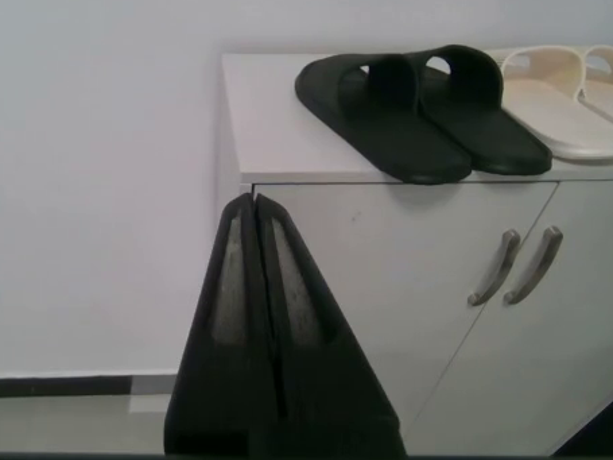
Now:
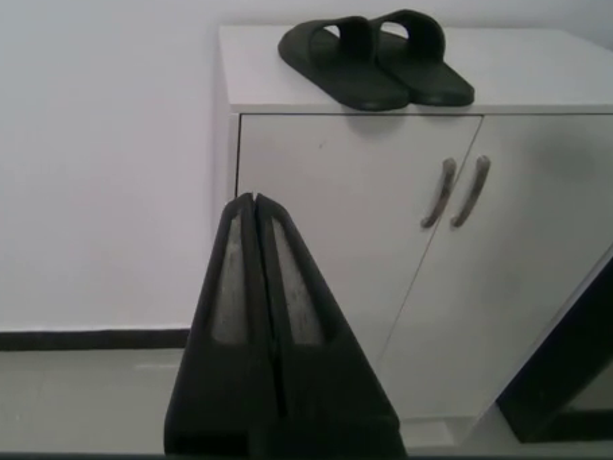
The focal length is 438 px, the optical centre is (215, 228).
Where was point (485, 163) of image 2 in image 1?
[556, 235]
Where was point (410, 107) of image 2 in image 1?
[470, 175]
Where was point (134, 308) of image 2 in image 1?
[127, 354]
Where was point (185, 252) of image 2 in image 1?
[183, 298]
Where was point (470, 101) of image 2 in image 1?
[547, 169]
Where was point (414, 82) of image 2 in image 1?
[472, 142]
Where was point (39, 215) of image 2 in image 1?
[19, 259]
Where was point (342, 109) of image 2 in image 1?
[383, 178]
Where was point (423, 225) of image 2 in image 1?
[474, 302]
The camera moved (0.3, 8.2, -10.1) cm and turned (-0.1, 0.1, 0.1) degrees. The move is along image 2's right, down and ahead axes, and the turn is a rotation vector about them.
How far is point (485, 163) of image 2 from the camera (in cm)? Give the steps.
In image 1: (556, 235)
Lens distortion: too large to triangulate
Depth by eye ≈ 50.4 cm
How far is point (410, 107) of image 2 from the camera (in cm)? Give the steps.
In image 1: (470, 175)
Lens distortion: small
Without the rotation = (470, 175) rotated by (0.1, -0.1, -0.1) degrees = (469, 174)
Parallax in y = 174 - 107 = 67 px
Pixels from centre = 174 - 228 = -54 px
Depth = (focal length * move down - pixels from centre * move ahead) / parallax = (438 * 8.2 - (-54) * (-10.1)) / 67 = (3591.6 - 545.4) / 67 = 3046.2 / 67 = 45.5 cm
